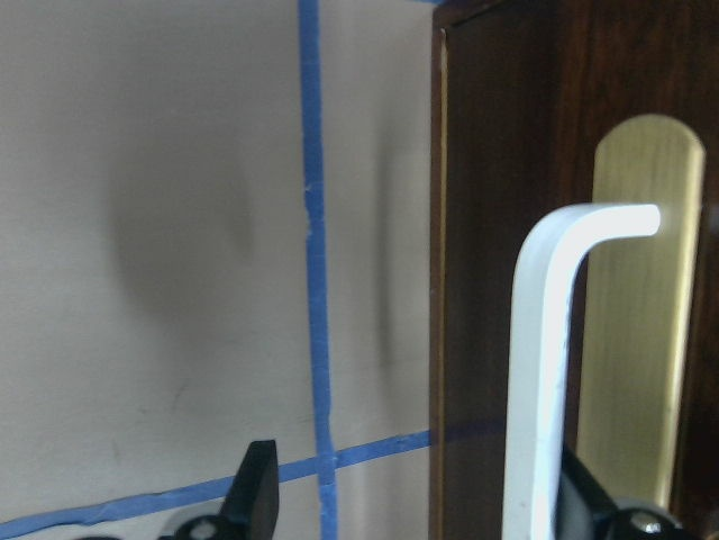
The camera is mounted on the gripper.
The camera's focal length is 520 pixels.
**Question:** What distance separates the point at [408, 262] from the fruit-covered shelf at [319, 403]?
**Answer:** not in the image

**Question:** At which pixel can you see a silvery handle, and how far away, in m?
**Answer:** [538, 371], 0.132 m

